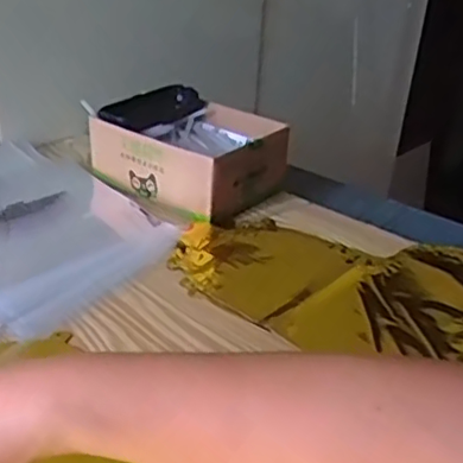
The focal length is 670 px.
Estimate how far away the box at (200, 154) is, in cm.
71.1
